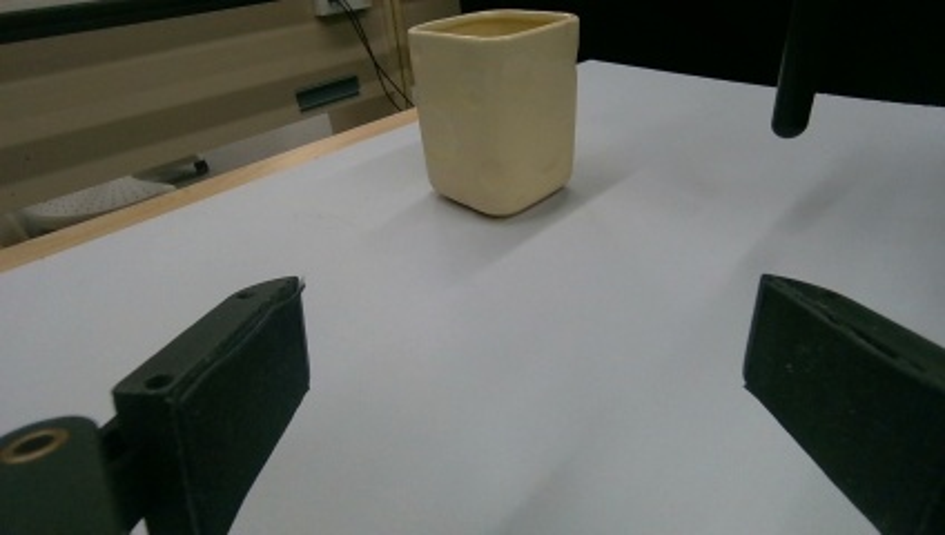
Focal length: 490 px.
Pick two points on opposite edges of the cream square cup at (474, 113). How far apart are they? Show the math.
Real size ≈ 9.9 cm
Edges: (417, 113), (576, 113)
Apparent size = 576 - 417 = 159 px
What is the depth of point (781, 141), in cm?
38.3
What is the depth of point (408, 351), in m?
0.222
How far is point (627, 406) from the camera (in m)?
0.188
